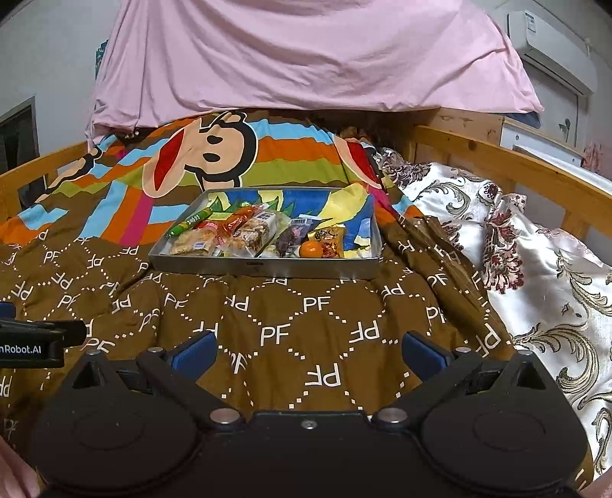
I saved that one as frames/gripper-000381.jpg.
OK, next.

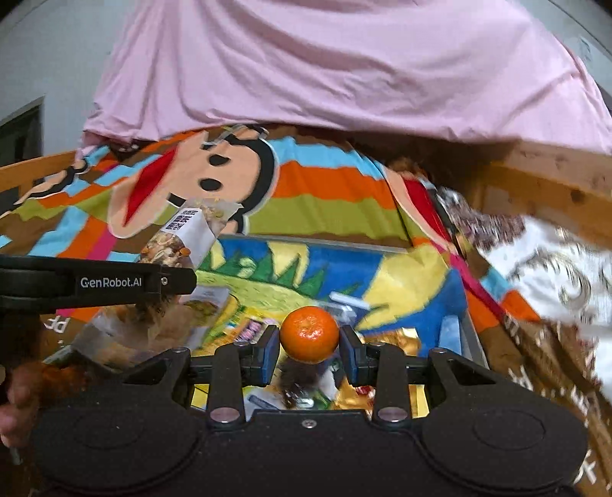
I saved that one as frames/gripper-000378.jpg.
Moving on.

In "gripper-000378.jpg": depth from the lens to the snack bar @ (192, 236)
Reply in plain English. It's 0.203 metres away.
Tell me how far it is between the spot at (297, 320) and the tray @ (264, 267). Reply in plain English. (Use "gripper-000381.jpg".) About 0.109 metres, straight-line.
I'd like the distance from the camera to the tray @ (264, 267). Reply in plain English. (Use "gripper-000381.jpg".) Approximately 0.393 metres.
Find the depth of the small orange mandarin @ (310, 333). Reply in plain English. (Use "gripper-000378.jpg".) About 0.134 metres.
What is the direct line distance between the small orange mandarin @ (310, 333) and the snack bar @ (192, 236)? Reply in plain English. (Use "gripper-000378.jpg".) 0.125 metres or so.
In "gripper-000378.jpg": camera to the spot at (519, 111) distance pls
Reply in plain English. Its depth is about 0.439 metres.
